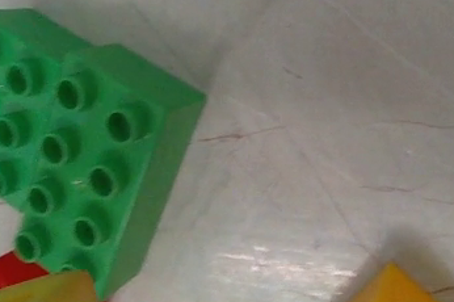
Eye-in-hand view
**Question:** Which direction, right or left, do you sweep the green brick located at (12, 49) to get it closer to the gripper, as the camera sees it?
**Answer:** right

**Question:** Would lifting the green brick located at (12, 49) straight up in the picture leave it on the right side of the image?
**Answer:** no

